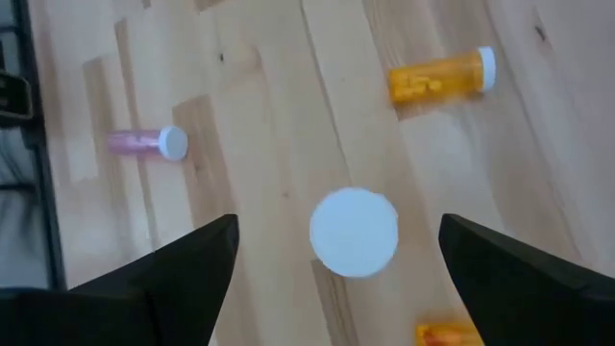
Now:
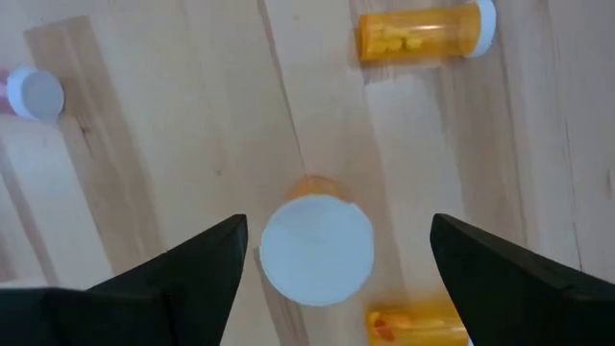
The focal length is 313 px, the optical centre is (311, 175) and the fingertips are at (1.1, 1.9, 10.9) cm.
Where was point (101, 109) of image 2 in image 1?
[209, 152]
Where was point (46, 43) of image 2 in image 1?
[182, 113]
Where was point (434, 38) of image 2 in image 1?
[451, 80]
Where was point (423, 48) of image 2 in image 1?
[443, 88]
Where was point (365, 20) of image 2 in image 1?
[391, 73]
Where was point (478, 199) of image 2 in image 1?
[514, 210]
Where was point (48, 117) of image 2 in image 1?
[177, 159]
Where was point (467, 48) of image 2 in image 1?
[477, 85]
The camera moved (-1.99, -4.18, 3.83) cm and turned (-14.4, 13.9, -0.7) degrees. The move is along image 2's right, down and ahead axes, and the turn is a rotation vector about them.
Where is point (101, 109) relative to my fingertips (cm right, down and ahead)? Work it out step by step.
Same point in image 1: (209, 152)
Lens distortion: small
Corrected for the turn = (209, 152) rotated by (14.4, -13.9, 0.7) degrees = (107, 59)
Shift in y = 59 - 109 = -50 px
Pixels from centre = 59 - 175 = -116 px
Depth = (focal length * move down - pixels from centre * move ahead) / shift = (313 * (-4.18) - (-116) * 3.83) / (-50) = (-1308.34 - (-444.28)) / (-50) = -864.06 / (-50) = 17.3 cm
Right of the camera = (x - centre x) * depth / focal length = (101 - 311) * 17.3 / 313 = -11.6 cm
Down from the camera = (y - centre y) * depth / focal length = (109 - 175) * 17.3 / 313 = -3.6 cm
From the fingertips = (right, down, depth) - fingertips = (-11.6, -3.6, 17.3) - (1.1, 1.9, 10.9) = (-12.7, -5.5, 6.4) cm
Between the fingers? no
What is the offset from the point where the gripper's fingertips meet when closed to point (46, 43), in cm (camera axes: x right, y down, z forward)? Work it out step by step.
Same point in image 1: (182, 113)
Lens distortion: small
Corrected for the turn = (182, 113) rotated by (14.4, -13.9, 0.7) degrees = (63, 4)
Shift in y = 4 - 43 = -39 px
Pixels from centre = 4 - 175 = -171 px
Depth = (focal length * move down - pixels from centre * move ahead) / shift = (313 * (-4.18) - (-171) * 3.83) / (-39) = (-1308.34 - (-654.93)) / (-39) = -653.41 / (-39) = 16.8 cm
Right of the camera: about -14.4 cm
Down from the camera: about -7.1 cm
From the fingertips = (right, down, depth) - fingertips = (-14.4, -7.1, 16.8) - (1.1, 1.9, 10.9) = (-15.5, -9.0, 5.9) cm
Between the fingers? no
